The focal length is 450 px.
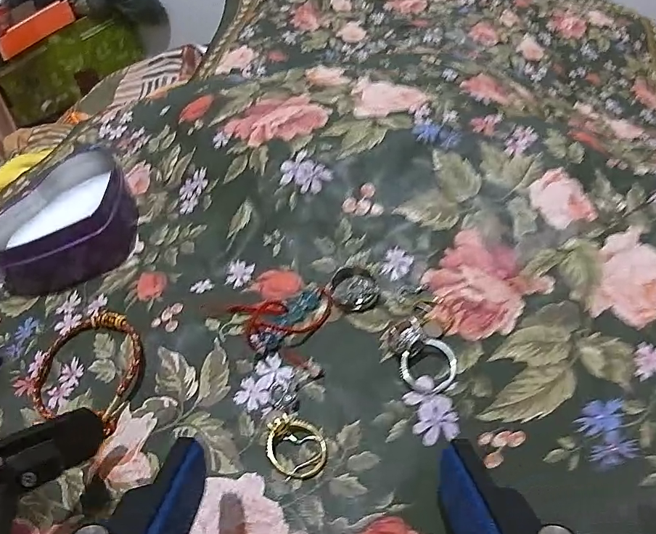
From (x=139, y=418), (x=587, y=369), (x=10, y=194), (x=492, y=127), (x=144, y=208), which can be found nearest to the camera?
(x=587, y=369)

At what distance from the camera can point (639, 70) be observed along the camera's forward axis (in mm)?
523

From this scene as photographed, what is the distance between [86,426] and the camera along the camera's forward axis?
0.418 feet

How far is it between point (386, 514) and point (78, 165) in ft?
0.894

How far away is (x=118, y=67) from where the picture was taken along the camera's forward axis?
1.483 meters

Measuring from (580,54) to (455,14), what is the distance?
196 millimetres

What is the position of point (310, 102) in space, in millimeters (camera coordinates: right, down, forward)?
(-11, -106, 276)

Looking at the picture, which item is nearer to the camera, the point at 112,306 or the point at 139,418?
the point at 139,418

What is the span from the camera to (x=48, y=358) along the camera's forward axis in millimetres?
179

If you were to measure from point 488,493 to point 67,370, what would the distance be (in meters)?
0.181

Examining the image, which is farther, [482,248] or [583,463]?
[482,248]

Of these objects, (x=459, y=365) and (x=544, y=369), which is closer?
(x=544, y=369)

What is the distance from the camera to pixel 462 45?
529 mm

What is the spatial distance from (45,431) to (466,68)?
427 mm

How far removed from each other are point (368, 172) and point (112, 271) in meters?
0.142

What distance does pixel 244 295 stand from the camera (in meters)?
0.202

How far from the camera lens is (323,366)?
168 millimetres

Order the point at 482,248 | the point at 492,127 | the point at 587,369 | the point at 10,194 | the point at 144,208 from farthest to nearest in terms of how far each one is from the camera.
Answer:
1. the point at 10,194
2. the point at 144,208
3. the point at 492,127
4. the point at 482,248
5. the point at 587,369

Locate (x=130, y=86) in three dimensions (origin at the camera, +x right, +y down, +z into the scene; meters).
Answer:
(-0.484, -0.470, 0.992)

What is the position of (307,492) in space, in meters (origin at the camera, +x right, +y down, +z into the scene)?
(-0.007, 0.073, 0.132)

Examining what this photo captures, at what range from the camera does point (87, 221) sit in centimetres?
20.0

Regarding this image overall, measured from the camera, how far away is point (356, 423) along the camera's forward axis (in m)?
0.150

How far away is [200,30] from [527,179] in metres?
1.702
